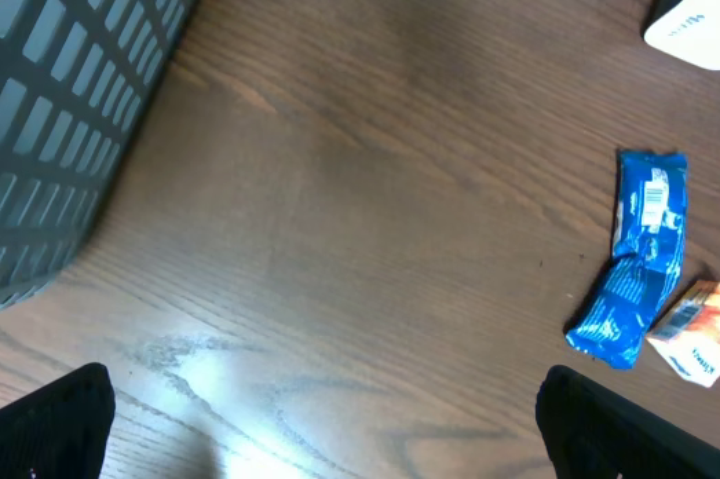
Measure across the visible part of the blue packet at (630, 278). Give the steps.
Actual size ≈ 18.8 cm
Edges: (606, 361), (668, 155)
Size in the image = √((668 − 606)² + (361 − 155)²) = 215 px
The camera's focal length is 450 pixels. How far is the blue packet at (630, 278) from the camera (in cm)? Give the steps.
Depth = focal length × actual size / size in the image = 450 × 18.8 / 215 = 39.3 cm
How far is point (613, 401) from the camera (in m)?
0.074
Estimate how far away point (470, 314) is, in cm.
37.9
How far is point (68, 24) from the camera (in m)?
0.196
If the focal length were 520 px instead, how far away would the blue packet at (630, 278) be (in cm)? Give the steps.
Depth = focal length × actual size / size in the image = 520 × 18.8 / 215 = 45.5 cm
